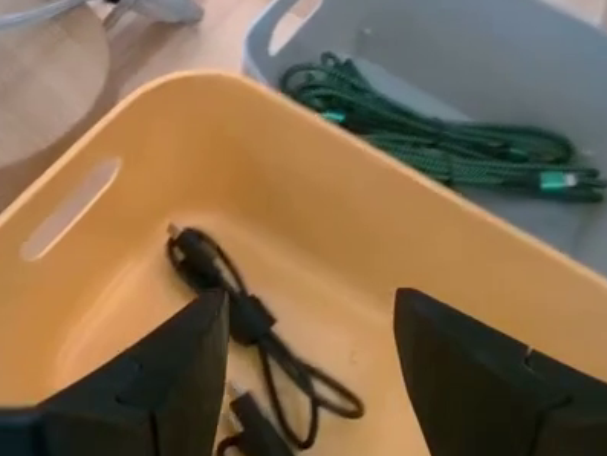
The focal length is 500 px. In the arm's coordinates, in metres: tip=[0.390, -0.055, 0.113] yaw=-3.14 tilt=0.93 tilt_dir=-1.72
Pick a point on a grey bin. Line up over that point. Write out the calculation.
Grey bin: pixel (460, 45)
Where the gripper would land: (243, 414)
Offset right in the image ≈ 0.108 m
Offset up in the image ≈ 0.190 m
Image right, in the arm's axes = (cos(yaw), sin(yaw)) = (cos(-3.14), sin(-3.14)) = (-1.000, -0.002)
Image up, in the arm's axes = (-sin(yaw), cos(yaw)) = (0.002, -1.000)
Move = offset right * image right + offset up * image up = 0.108 * (-1.000, -0.002) + 0.190 * (0.002, -1.000) = (-0.108, -0.190) m
Goal = tip + move = (0.390, -0.055) + (-0.108, -0.190) = (0.282, -0.245) m
Length of the move = sqrt((-0.108)^2 + (-0.190)^2) = 0.219 m
Lined up before moving (within 0.02 m)? 0.219 >= 0.02, so no
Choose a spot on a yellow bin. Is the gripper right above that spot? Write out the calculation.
Yellow bin: pixel (210, 156)
Where the gripper would land: (243, 414)
Offset right in the image ≈ -0.024 m
Offset up in the image ≈ 0.095 m
Image right, in the arm's axes = (cos(yaw), sin(yaw)) = (cos(-3.14), sin(-3.14)) = (-1.000, -0.002)
Image up, in the arm's axes = (-sin(yaw), cos(yaw)) = (0.002, -1.000)
Move = offset right * image right + offset up * image up = -0.024 * (-1.000, -0.002) + 0.095 * (0.002, -1.000) = (0.024, -0.095) m
Goal = tip + move = (0.390, -0.055) + (0.024, -0.095) = (0.414, -0.150) m
Length of the move = sqrt(0.024^2 + (-0.095)^2) = 0.098 m
Lined up (within 0.02 m)? 0.098 >= 0.02, so no
